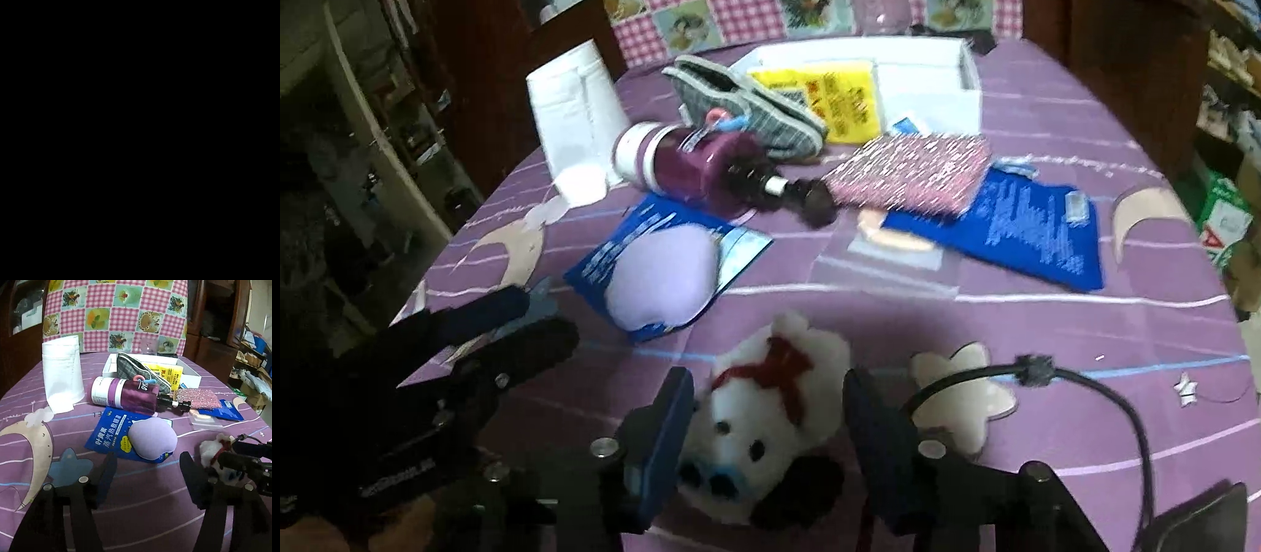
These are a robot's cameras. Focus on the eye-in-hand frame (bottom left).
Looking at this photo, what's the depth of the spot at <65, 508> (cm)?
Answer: 11 cm
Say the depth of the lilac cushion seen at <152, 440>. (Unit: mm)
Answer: 170 mm
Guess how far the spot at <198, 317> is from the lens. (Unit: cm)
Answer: 52 cm
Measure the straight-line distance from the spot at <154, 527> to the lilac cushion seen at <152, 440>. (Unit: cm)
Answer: 11 cm
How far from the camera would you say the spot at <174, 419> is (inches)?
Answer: 9 in
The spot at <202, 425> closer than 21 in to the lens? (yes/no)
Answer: yes
